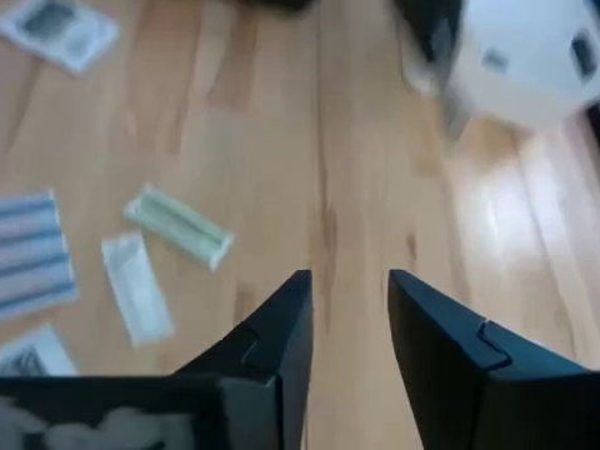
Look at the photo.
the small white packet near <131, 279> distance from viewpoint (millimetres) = 219
